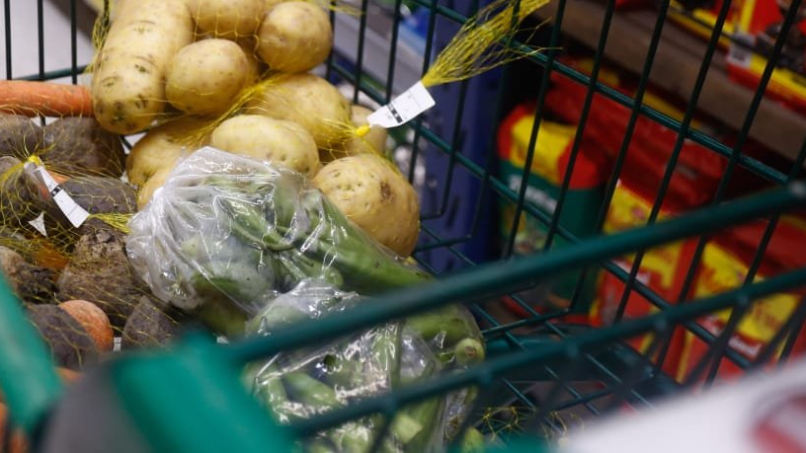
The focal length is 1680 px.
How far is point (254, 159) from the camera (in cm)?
134.8
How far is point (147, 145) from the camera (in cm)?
144.9
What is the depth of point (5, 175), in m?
1.389
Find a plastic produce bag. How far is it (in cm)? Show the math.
Pixel: (267, 249)
Endpoints: (141, 210), (476, 324)
Span in the image = √((476 − 141)² + (324 − 210)²) = 354 px
Actual span ≈ 27.0 cm
Distance from the camera = focal length × actual span ÷ span in the image = 1680 × 27.0 ÷ 354 = 128.1 cm
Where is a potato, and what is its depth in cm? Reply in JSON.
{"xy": [137, 61], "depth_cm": 143.2}
